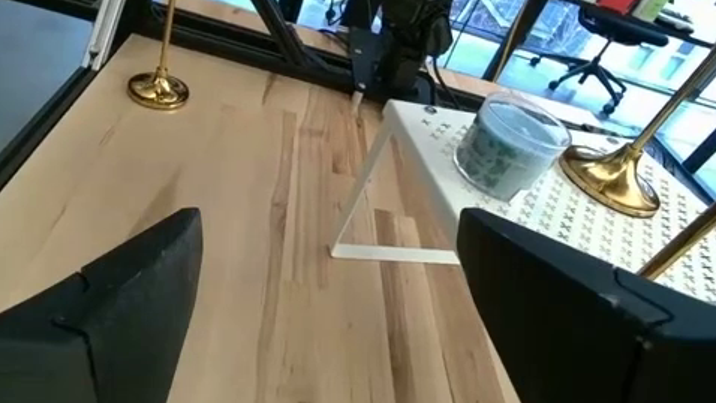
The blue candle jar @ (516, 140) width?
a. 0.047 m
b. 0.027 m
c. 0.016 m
a
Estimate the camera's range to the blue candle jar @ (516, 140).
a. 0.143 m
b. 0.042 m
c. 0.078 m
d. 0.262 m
d
